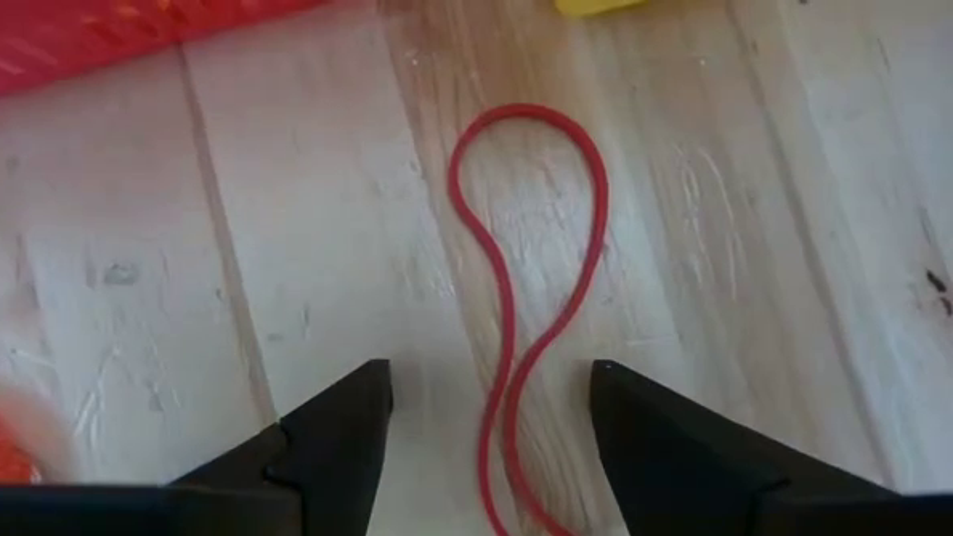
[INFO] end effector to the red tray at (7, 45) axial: 0.4 in
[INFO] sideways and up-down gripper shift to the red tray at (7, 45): Left by 3.6 in, up by 2.5 in
